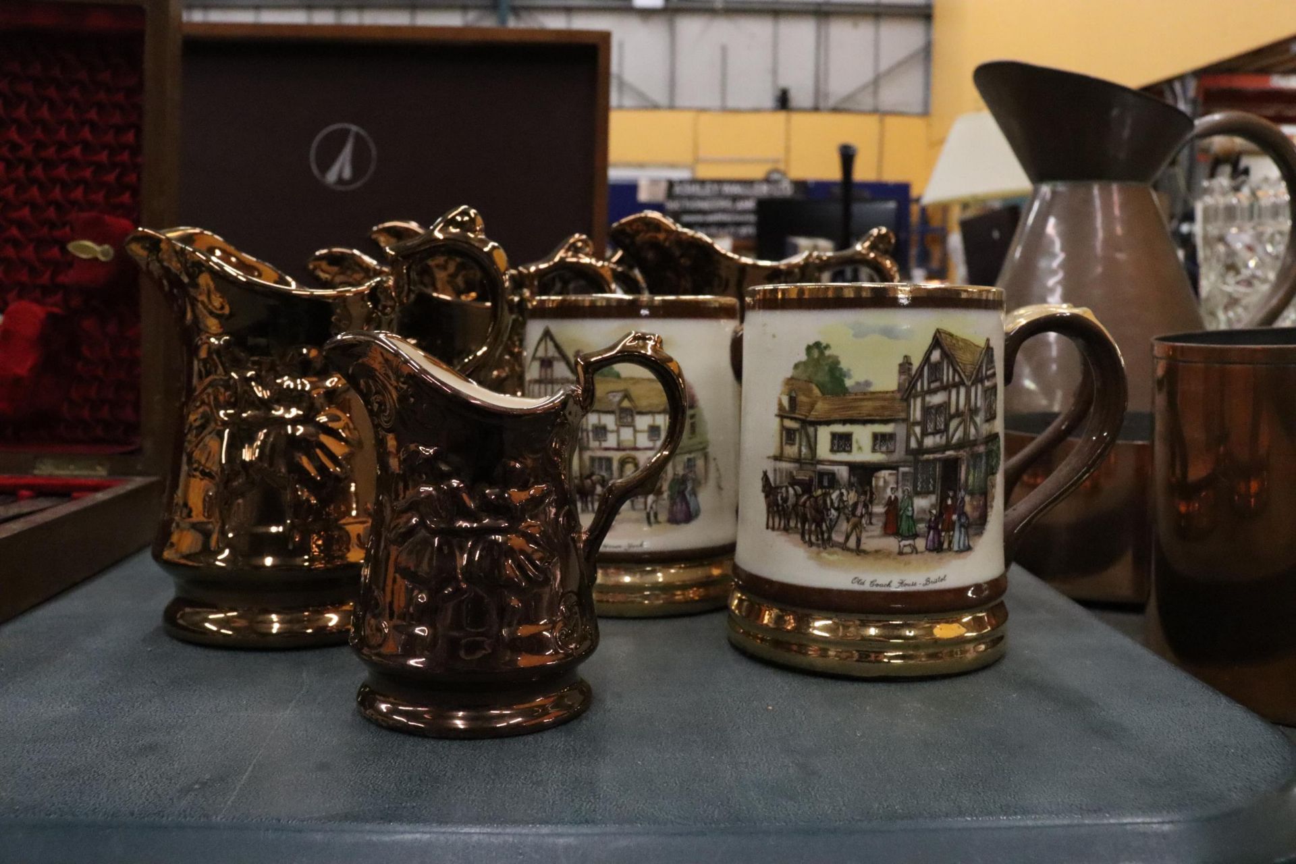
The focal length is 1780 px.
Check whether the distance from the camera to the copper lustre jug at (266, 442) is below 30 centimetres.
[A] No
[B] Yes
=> [A] No
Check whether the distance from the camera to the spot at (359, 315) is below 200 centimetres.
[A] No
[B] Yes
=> [B] Yes
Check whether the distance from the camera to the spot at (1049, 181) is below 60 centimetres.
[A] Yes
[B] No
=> [B] No
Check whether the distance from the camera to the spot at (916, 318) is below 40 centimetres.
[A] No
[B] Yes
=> [A] No
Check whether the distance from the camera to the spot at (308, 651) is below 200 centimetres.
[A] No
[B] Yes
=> [B] Yes
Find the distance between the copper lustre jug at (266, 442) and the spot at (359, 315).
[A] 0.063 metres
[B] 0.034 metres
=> [A] 0.063 metres
